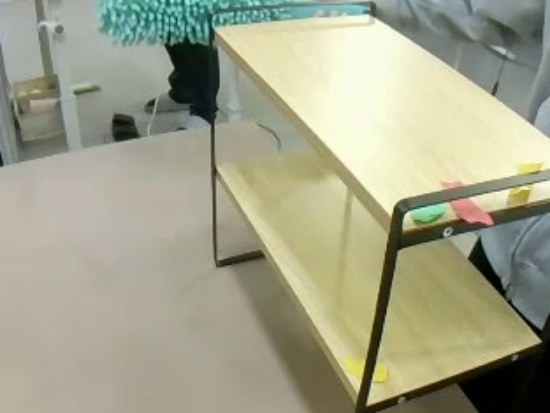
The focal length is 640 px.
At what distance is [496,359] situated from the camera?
54.5cm

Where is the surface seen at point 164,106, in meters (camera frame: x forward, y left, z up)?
(3.133, 0.552, 0.509)

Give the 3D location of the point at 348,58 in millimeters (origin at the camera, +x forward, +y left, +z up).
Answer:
(626, -74, 150)

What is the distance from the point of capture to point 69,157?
3.659ft

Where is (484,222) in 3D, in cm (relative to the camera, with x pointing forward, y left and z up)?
(41.0, -14.0, -0.9)

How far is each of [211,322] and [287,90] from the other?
0.35 metres

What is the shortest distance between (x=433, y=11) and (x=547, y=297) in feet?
1.49

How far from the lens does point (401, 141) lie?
0.49 meters

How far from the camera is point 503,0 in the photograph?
0.83 meters

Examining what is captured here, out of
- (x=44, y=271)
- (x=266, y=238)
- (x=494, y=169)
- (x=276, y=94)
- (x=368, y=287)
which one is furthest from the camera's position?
(x=44, y=271)

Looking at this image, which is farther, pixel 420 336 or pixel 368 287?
pixel 368 287

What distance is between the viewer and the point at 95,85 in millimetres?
3301

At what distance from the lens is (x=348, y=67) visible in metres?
0.61

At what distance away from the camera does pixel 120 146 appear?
1.15 metres

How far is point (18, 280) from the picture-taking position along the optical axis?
2.774 feet

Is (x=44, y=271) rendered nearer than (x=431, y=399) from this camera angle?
No

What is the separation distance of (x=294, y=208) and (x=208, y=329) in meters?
0.19

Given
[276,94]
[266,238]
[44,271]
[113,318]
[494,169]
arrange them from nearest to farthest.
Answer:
[494,169] < [276,94] < [266,238] < [113,318] < [44,271]

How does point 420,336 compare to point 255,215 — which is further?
point 255,215

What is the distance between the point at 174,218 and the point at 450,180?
0.59 metres

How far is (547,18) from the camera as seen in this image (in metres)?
0.74

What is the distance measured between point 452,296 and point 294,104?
0.25 m

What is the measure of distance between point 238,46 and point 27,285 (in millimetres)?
456
